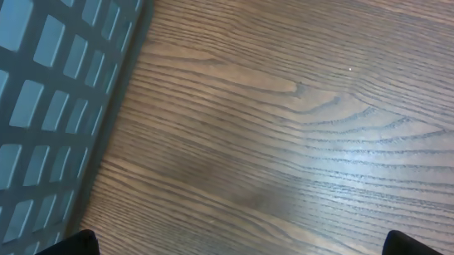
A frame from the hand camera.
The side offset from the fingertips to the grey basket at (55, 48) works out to 101 mm left.
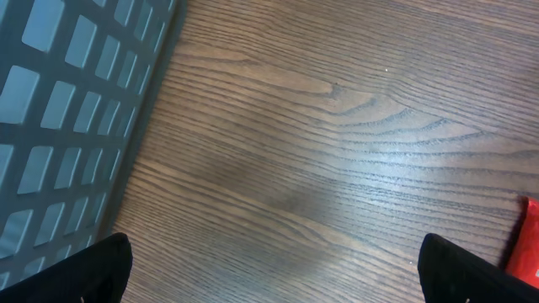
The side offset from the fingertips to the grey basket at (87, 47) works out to 102 mm left.
